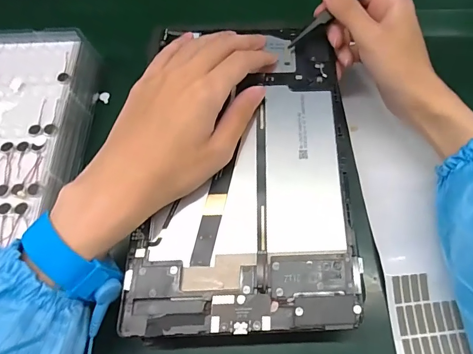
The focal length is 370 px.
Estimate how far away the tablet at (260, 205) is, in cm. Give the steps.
Opposite edges: (240, 31), (240, 335)
Physical size: about 22.9 cm
Size in pixels = 335 - 31 = 304 px
Depth = focal length * physical size / size in pixels = 370 * 22.9 / 304 = 27.9 cm
